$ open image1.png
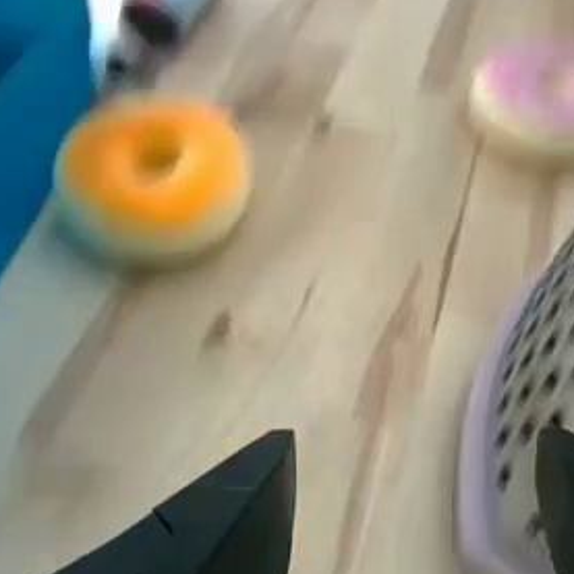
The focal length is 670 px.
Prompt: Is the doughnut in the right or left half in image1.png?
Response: left

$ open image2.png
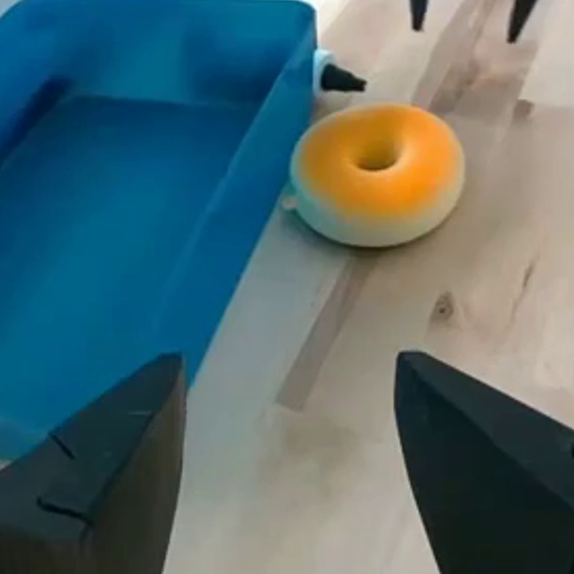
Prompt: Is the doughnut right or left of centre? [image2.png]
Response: right

